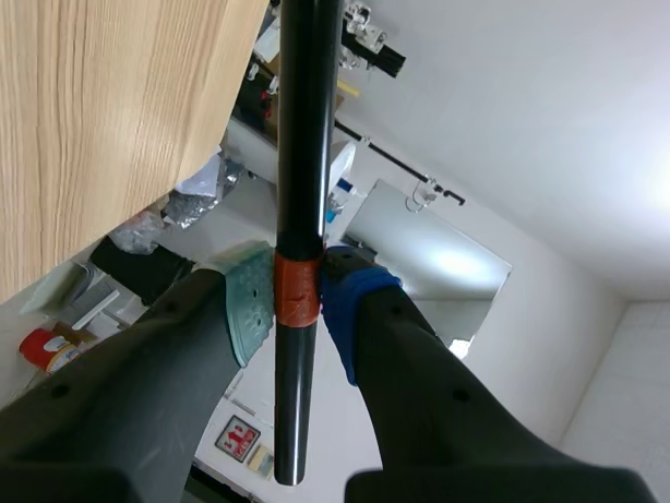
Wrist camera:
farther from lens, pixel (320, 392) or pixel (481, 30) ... pixel (320, 392)
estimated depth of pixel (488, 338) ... 236 centimetres
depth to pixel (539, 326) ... 239 centimetres
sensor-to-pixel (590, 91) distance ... 132 centimetres
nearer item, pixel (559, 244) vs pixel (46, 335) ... pixel (46, 335)
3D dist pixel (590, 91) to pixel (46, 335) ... 239 centimetres
